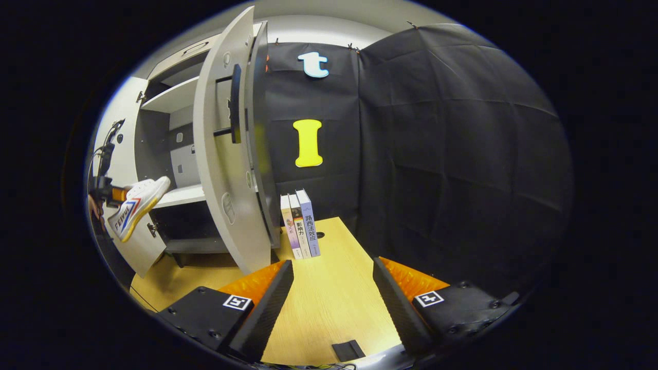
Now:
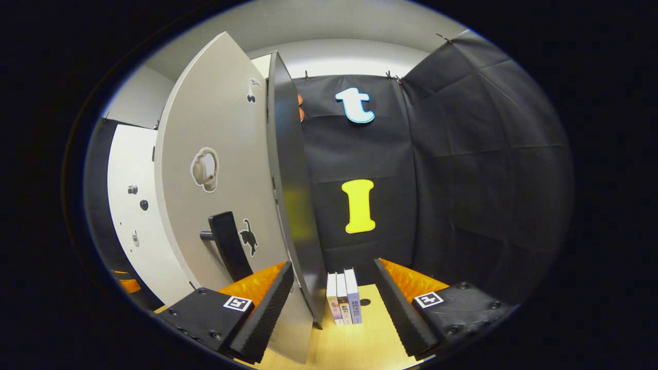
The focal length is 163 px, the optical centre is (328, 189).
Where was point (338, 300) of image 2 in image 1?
[292, 214]
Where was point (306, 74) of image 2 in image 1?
[277, 40]
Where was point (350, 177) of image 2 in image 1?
[301, 117]
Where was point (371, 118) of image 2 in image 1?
[326, 74]
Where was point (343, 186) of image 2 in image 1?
[294, 124]
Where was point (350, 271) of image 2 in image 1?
[302, 192]
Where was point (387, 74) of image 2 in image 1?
[349, 45]
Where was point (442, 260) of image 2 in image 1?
[388, 197]
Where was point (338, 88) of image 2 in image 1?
[302, 51]
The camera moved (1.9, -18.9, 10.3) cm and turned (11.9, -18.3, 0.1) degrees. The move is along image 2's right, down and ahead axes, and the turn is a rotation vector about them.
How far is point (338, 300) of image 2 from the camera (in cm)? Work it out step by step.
Match in image 1: (292, 214)
Lens distortion: too large to triangulate
Depth by eye ≈ 37.0 cm
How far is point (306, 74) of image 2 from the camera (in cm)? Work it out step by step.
Match in image 1: (277, 40)
Lens distortion: too large to triangulate
Depth by eye ≈ 78.3 cm
